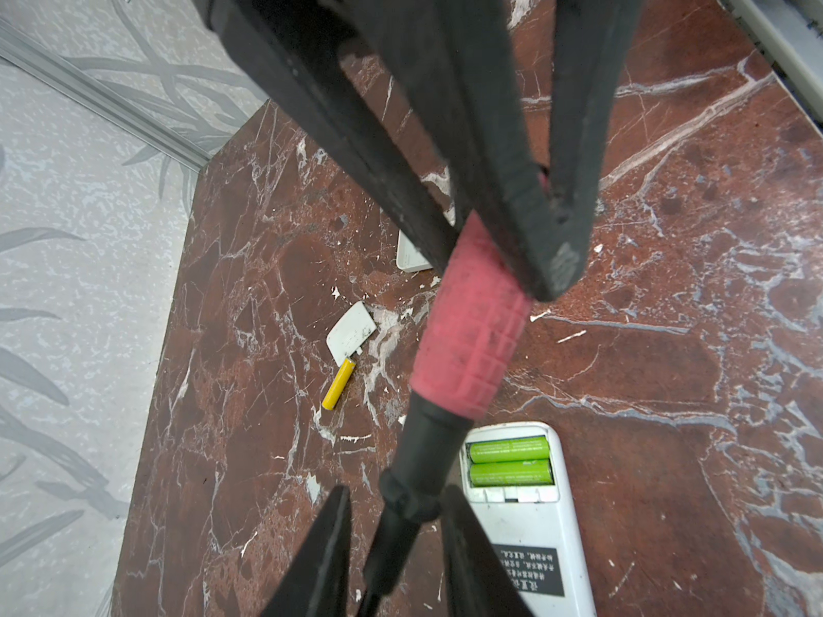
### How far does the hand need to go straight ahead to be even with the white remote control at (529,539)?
about 3.9 centimeters

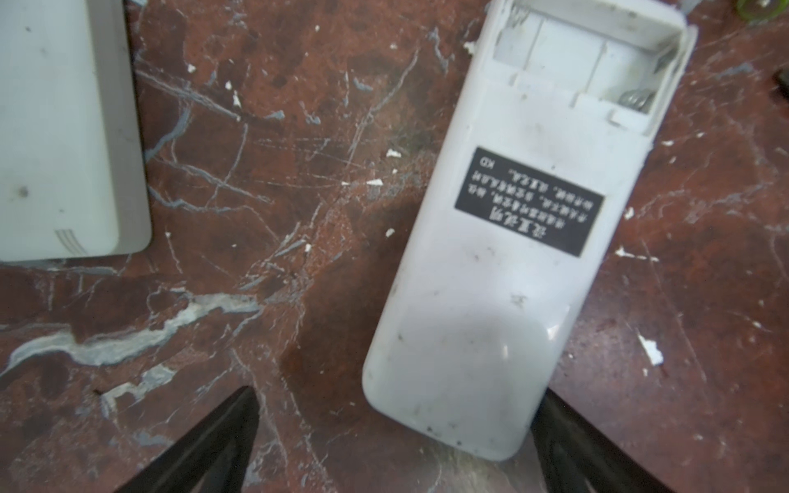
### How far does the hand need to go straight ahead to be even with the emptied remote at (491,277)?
about 0.5 centimeters

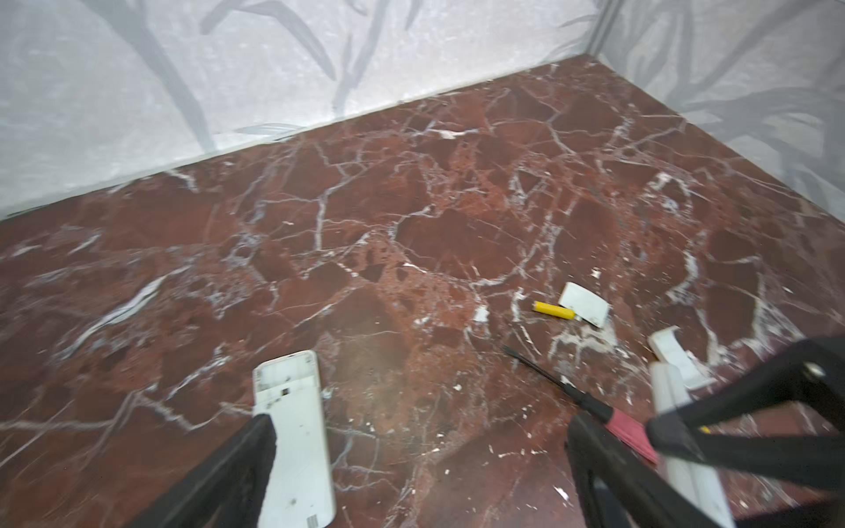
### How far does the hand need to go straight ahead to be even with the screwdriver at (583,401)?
about 13.0 centimeters

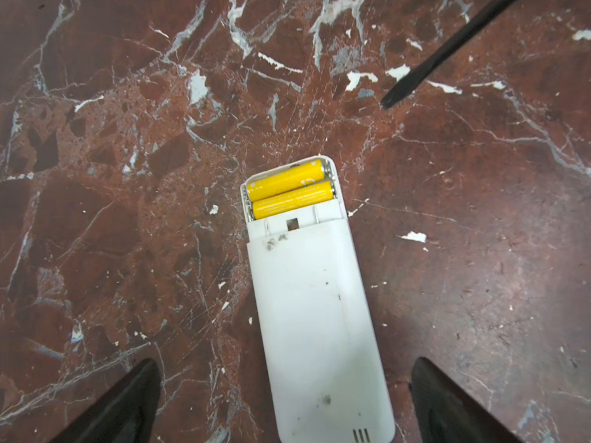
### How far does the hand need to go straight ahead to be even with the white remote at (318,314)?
about 3.4 centimeters

